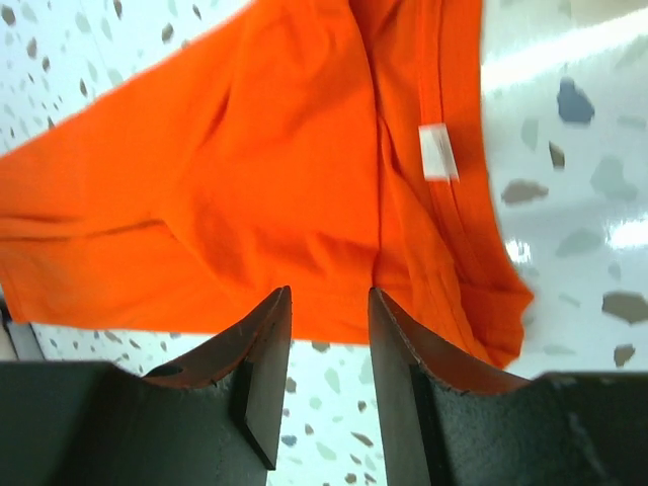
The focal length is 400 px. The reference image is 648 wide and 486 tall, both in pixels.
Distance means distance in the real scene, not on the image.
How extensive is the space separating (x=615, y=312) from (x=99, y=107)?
38.4 cm

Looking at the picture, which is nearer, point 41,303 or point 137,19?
point 137,19

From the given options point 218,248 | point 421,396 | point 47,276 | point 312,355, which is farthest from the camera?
point 47,276

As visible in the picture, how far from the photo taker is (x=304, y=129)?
23.2cm

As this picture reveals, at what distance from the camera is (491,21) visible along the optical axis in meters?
0.18

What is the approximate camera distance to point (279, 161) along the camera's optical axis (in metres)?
0.25

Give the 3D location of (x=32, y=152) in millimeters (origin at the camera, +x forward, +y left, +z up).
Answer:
(395, 300, 97)

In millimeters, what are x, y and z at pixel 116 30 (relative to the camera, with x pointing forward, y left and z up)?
(294, 161, 163)

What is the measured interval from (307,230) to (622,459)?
0.23 meters

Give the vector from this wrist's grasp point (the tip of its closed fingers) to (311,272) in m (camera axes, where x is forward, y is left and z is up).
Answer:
(0.113, 0.012, 0.002)

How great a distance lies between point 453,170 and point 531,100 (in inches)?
1.82

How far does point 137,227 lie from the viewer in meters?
0.35

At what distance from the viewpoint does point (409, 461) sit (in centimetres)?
7.1

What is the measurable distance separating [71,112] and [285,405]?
1.044 ft

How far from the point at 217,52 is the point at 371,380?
9.40 inches

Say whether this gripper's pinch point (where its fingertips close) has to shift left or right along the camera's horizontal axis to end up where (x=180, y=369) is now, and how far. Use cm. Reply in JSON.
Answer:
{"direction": "left", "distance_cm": 2.6}

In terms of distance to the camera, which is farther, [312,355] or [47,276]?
[47,276]

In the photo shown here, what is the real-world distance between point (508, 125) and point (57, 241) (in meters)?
0.45

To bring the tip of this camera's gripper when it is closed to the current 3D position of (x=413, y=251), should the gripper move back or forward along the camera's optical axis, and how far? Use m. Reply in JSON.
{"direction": "forward", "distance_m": 0.059}

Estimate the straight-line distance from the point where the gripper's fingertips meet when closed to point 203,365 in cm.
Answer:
7.7

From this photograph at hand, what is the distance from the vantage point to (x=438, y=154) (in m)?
0.20

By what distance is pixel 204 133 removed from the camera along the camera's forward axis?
0.27 metres

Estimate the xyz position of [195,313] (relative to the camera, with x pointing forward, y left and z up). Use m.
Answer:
(0.344, 0.118, -0.055)

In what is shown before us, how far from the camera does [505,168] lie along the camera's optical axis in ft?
0.64

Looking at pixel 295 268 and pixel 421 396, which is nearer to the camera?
pixel 421 396

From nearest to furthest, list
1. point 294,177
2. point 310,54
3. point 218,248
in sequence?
point 310,54, point 294,177, point 218,248

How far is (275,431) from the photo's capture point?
10.9 cm
